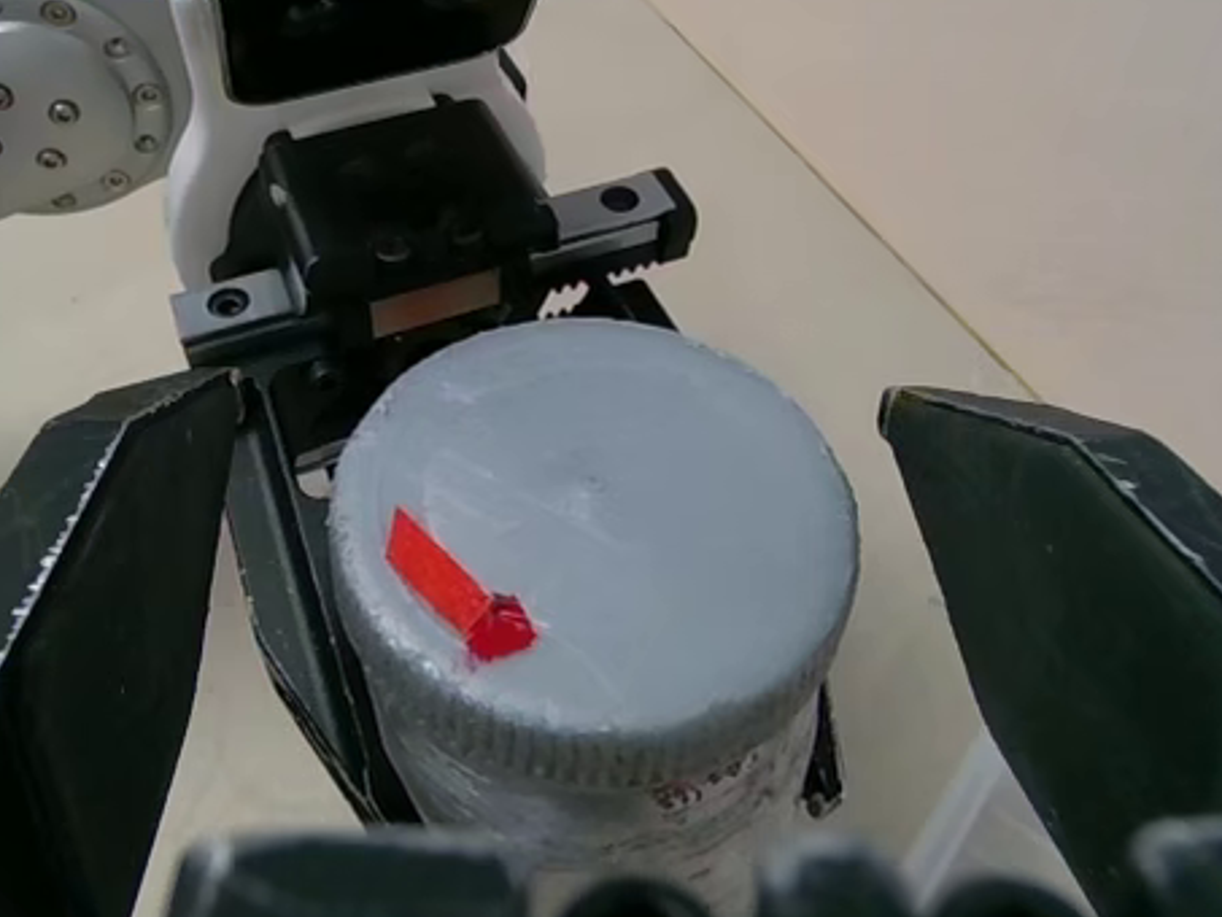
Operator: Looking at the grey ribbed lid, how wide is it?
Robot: 4.6 cm
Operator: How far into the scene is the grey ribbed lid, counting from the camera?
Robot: 9.3 cm
